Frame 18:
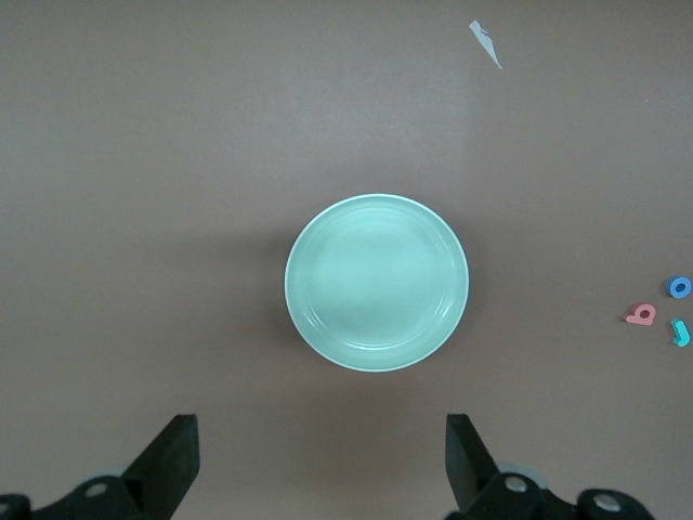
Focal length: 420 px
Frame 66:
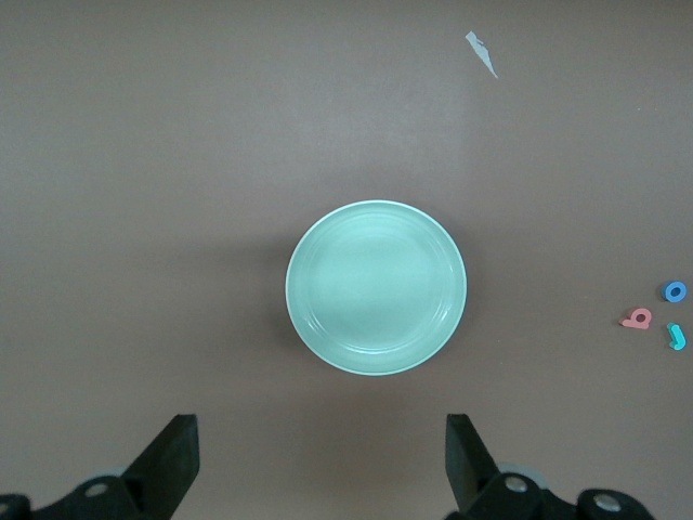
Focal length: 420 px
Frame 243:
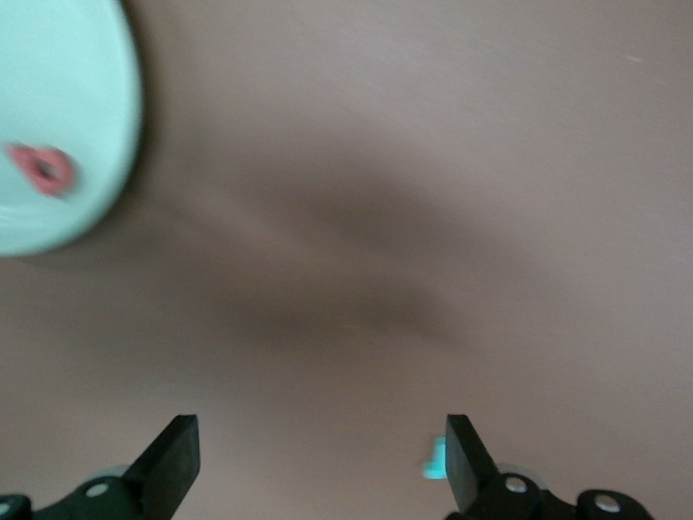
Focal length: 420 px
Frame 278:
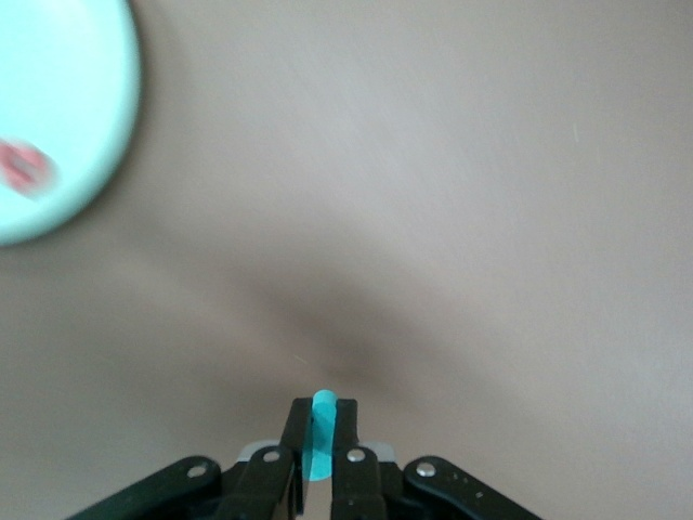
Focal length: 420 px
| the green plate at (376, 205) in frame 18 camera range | 445 millimeters |
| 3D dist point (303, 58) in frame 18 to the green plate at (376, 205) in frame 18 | 165 millimeters |
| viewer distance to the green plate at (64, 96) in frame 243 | 226 millimeters |
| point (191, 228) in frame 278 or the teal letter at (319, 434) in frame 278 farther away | Point (191, 228) in frame 278 |
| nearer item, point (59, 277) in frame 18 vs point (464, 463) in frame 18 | Point (464, 463) in frame 18 |
